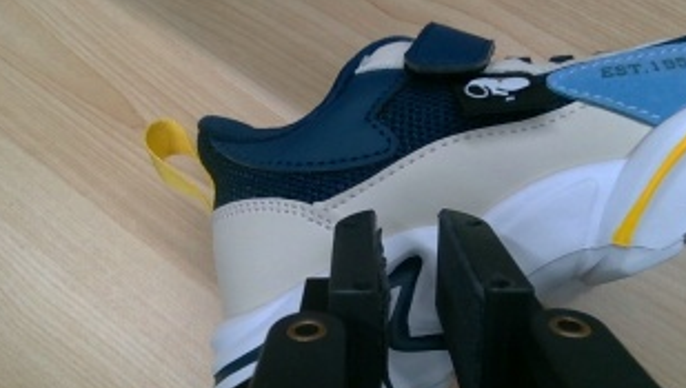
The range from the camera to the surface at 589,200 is 10.4 cm.
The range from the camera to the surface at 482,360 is 7.2 cm.
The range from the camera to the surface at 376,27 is 22.3 cm.
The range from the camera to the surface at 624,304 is 18.0 cm.
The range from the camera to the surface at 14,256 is 20.4 cm.
